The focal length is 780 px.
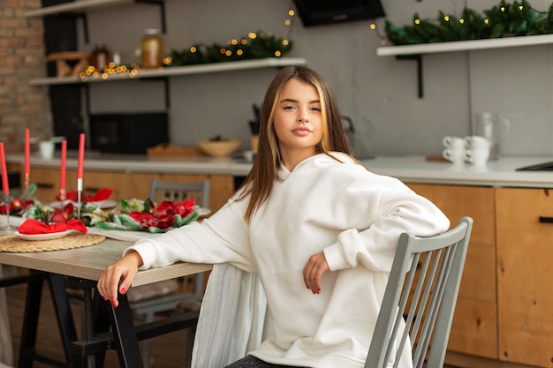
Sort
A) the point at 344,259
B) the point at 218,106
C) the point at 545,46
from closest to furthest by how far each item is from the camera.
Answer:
the point at 344,259
the point at 545,46
the point at 218,106

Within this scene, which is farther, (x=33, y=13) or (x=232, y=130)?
(x=33, y=13)

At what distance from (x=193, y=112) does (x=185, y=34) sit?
0.49m

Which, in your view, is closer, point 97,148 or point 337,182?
point 337,182

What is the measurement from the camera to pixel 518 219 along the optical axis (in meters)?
2.94

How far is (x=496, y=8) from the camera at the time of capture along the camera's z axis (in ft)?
11.0

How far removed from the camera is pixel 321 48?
4.27 metres

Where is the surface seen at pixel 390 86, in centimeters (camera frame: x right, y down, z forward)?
(58, -49, 399)

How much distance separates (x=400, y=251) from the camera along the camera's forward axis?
145 centimetres

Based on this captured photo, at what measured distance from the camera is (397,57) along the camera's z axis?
3.81 metres

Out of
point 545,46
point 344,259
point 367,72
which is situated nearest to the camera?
point 344,259

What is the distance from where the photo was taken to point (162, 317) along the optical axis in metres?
4.28

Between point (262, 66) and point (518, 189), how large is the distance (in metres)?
1.77

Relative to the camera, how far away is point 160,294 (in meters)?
3.17

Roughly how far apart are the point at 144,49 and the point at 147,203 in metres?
2.58

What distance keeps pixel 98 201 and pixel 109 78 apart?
2389 mm

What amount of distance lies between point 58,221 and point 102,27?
11.1 ft

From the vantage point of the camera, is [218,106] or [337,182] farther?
[218,106]

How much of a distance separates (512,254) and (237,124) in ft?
7.22

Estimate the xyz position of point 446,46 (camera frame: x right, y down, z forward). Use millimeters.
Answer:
(740, -599, 3412)

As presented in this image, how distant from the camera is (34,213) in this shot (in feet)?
8.25

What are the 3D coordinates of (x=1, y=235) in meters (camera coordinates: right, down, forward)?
(-0.85, 0.16, 2.42)

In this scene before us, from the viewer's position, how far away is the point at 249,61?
167 inches
